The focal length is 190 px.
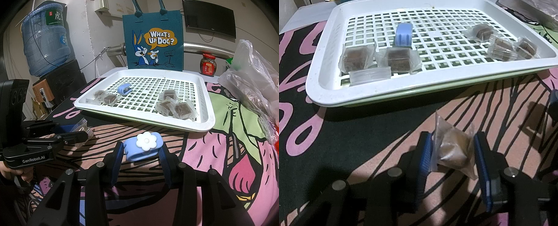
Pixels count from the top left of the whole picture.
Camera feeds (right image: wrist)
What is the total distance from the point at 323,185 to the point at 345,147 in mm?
39

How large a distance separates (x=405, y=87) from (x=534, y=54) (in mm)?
170

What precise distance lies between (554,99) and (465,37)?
169 millimetres

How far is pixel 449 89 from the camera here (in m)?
0.19

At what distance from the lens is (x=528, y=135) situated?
0.16 meters

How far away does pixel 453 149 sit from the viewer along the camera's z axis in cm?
11.2

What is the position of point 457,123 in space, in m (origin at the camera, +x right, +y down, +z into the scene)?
(0.036, 0.010, 0.170)

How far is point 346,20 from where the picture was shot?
287mm

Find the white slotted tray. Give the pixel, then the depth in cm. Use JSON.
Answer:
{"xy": [485, 74], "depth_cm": 16.0}

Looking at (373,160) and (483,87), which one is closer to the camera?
(373,160)

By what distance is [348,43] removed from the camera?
234mm

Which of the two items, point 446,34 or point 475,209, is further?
point 446,34

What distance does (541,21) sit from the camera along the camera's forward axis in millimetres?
341

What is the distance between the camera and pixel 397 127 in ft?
0.55

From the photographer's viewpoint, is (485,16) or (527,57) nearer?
(527,57)

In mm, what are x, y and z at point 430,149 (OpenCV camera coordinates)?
(6, 22, 113)

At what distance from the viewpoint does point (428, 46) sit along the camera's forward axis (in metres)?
0.23

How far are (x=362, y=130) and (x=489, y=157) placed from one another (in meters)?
0.11
